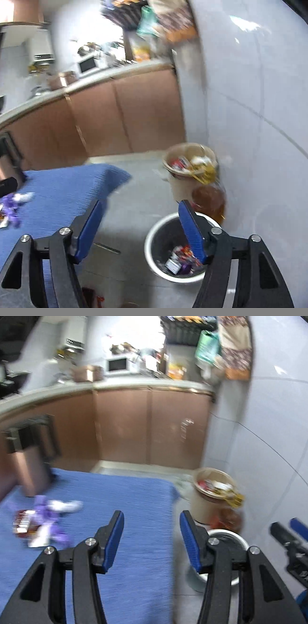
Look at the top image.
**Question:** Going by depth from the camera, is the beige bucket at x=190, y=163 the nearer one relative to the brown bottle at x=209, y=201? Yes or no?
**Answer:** No

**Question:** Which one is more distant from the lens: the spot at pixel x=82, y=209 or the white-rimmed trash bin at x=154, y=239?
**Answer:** The white-rimmed trash bin at x=154, y=239

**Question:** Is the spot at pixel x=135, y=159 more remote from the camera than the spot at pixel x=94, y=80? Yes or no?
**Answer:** Yes

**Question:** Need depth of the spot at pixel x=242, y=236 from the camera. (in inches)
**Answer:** About 12.6 inches

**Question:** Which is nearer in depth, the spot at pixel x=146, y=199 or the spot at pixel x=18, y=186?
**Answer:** The spot at pixel x=18, y=186

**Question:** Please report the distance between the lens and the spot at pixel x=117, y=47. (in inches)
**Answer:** About 44.6 inches

